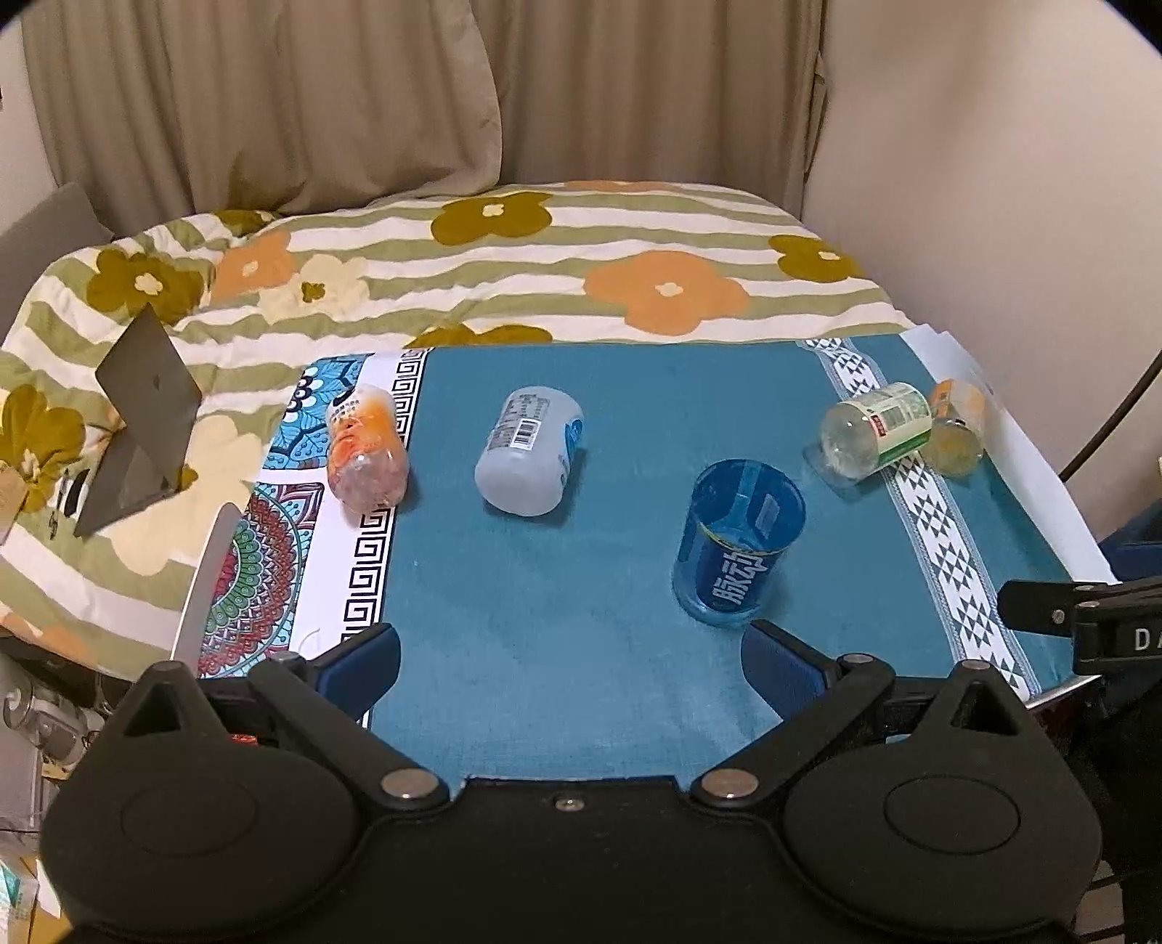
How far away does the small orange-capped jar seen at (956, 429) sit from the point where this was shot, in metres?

0.373 metres.

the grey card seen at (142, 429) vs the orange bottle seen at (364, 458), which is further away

The grey card, I'd say.

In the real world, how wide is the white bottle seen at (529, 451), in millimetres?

It's about 59 millimetres across.

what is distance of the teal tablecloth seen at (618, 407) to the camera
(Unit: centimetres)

I'd estimate 45.3 centimetres.

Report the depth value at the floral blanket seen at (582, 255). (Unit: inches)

Somewhere near 38.5 inches.

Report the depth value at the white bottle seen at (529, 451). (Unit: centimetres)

The depth is 34.1 centimetres.

